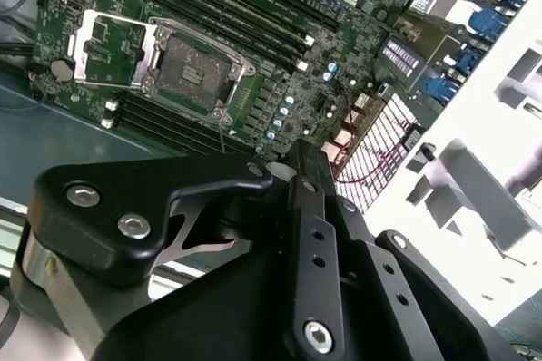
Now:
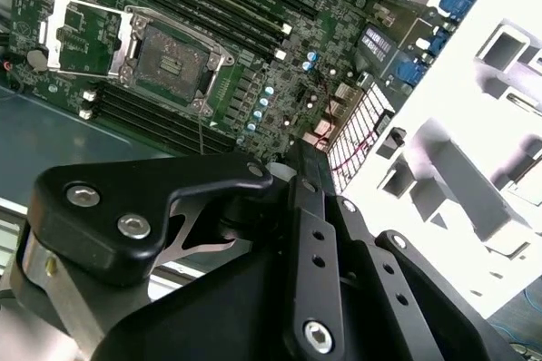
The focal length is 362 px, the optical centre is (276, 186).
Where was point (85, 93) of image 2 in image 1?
[108, 103]
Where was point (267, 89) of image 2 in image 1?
[287, 98]
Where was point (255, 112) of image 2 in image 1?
[275, 121]
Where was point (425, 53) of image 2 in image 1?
[452, 68]
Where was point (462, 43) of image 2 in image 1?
[494, 62]
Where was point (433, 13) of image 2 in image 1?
[462, 30]
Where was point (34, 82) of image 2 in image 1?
[56, 92]
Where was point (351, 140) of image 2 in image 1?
[373, 150]
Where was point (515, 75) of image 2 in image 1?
[532, 86]
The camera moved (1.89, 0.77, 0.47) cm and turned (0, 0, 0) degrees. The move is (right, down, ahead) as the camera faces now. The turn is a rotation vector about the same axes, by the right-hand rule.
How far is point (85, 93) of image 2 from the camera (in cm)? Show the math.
Match in image 1: (108, 103)
Lens distortion: small
With the camera's turn undone = (108, 103) rotated by (0, 0, 0) degrees = (108, 103)
Parallax in x = 108 - 85 = 23 px
Pixels from centre = 108 - 276 = -168 px
Depth = (focal length × move right - pixels from centre × move ahead) / parallax = (362 × 1.89 - (-168) × 0.47) / 23 = (684.18 - (-78.96)) / 23 = 763.14 / 23 = 33.2 cm
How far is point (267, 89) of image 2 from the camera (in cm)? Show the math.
Match in image 1: (287, 98)
Lens distortion: small
With the camera's turn undone = (287, 98) rotated by (0, 0, 0) degrees = (287, 98)
Parallax in x = 287 - 267 = 20 px
Pixels from centre = 287 - 276 = 11 px
Depth = (focal length × move right - pixels from centre × move ahead) / parallax = (362 × 1.89 - 11 × 0.47) / 20 = (684.18 - 5.17) / 20 = 679.01 / 20 = 34.0 cm
